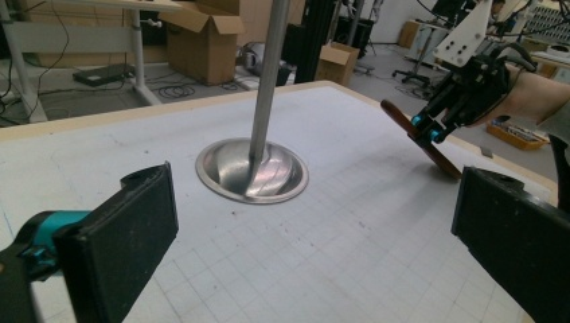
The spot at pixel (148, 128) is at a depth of 0.429 meters.
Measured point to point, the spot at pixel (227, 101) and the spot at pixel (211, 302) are 0.408 meters apart.
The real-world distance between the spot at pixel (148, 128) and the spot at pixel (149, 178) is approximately 0.397 meters.
